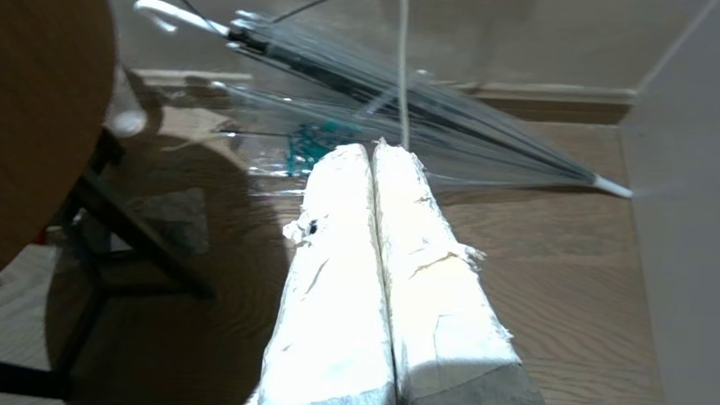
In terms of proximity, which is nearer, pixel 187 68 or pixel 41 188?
pixel 41 188

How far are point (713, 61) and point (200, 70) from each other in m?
0.67

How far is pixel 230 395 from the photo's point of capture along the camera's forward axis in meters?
0.67

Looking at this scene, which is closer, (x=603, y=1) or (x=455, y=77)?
(x=603, y=1)

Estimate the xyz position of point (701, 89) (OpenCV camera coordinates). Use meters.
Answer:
(0.401, -0.133, 0.644)

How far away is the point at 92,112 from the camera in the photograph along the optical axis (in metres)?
0.31

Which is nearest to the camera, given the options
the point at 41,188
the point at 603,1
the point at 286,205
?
the point at 41,188

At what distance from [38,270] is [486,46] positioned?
70.0 cm

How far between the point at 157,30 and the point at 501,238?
0.56m

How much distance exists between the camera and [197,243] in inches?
29.24

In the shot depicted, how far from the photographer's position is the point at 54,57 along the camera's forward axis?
0.897ft

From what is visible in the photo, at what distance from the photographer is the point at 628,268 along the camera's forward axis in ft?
2.51

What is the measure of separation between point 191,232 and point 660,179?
65.0cm

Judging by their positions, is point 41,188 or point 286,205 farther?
point 286,205

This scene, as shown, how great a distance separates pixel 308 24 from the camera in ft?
2.21

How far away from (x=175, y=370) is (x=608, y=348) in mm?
577

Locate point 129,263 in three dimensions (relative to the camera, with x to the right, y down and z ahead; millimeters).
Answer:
(-326, 87, 718)

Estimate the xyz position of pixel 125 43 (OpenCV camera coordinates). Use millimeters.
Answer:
(-336, -225, 720)

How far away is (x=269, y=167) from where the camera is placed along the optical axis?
0.78m

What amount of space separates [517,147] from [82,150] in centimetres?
59.0

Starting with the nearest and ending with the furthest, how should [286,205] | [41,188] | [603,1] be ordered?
[41,188]
[603,1]
[286,205]

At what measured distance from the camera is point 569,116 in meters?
0.84

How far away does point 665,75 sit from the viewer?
2.358 feet
